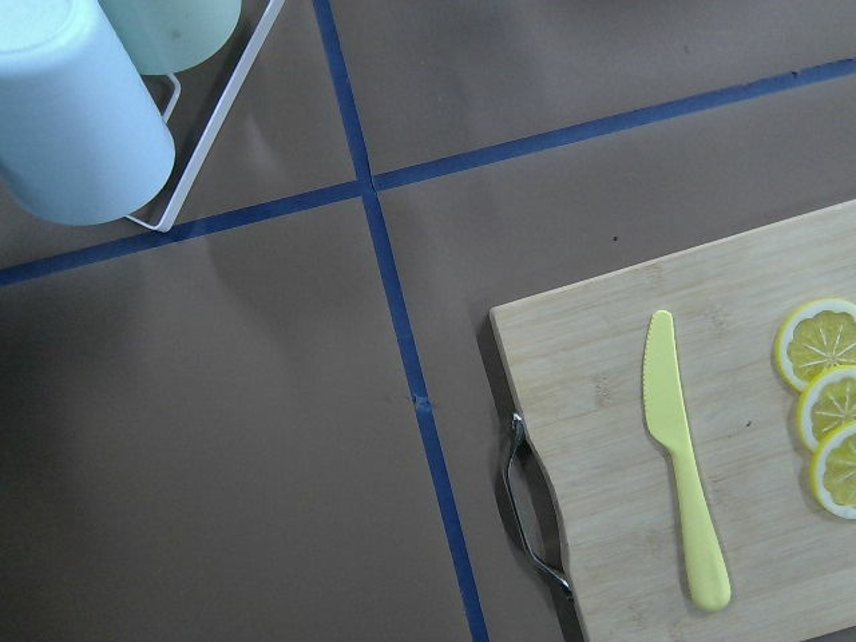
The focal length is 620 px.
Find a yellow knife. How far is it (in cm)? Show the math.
Position in the image: (709, 582)
Endpoints: (649, 325), (711, 610)
Size in the image = √((711 - 649)² + (610 - 325)²) = 292 px
Real size ≈ 16.9 cm
Depth = focal length × real size / size in the image = 620 × 16.9 / 292 = 35.9 cm
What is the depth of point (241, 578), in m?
0.372
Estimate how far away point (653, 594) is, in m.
0.363
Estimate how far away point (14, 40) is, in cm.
21.0
